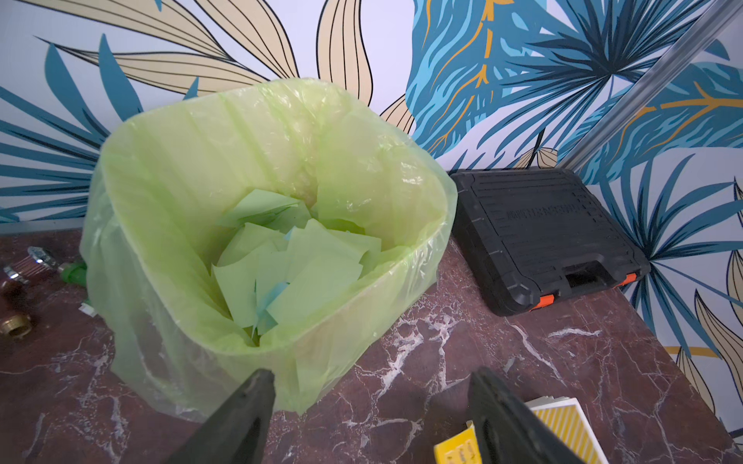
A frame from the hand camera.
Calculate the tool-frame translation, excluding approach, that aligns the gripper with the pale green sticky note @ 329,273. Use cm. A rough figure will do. Move 4 centimeters left and 6 centimeters down.
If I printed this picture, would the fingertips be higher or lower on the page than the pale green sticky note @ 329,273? In the picture, the fingertips appear lower than the pale green sticky note @ 329,273.
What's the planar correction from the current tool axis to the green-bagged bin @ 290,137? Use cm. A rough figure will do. Move the gripper 9 centimeters left and 5 centimeters up.
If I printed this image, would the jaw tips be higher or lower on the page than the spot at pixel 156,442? In the image, the jaw tips appear higher than the spot at pixel 156,442.
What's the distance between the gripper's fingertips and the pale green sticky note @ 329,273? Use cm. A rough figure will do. About 17 centimeters.
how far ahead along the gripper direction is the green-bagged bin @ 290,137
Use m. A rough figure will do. Close to 0.23 meters.
